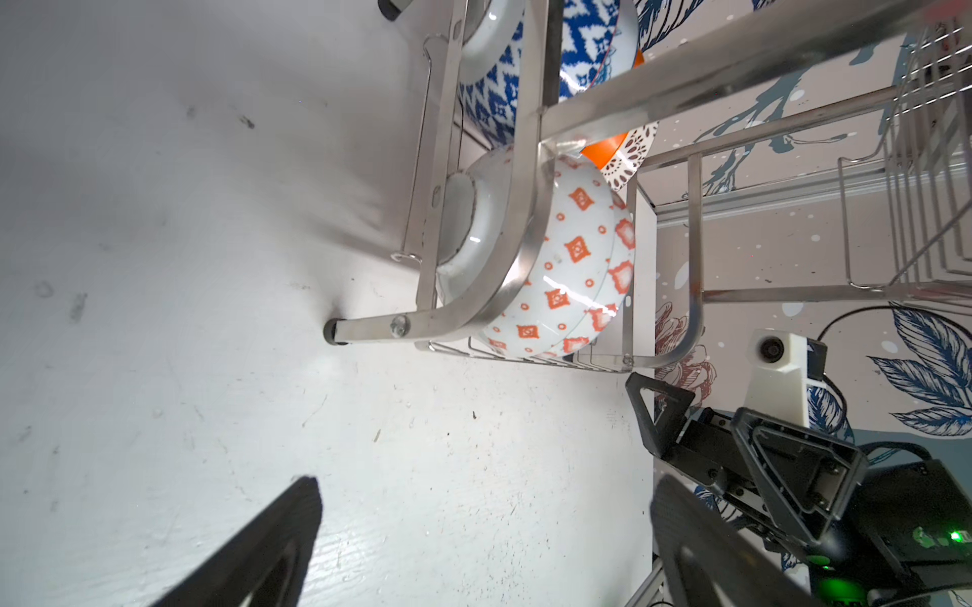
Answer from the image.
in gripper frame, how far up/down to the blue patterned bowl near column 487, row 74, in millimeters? Up by 106 millimeters.
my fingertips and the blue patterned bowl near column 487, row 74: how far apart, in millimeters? 193 millimeters.
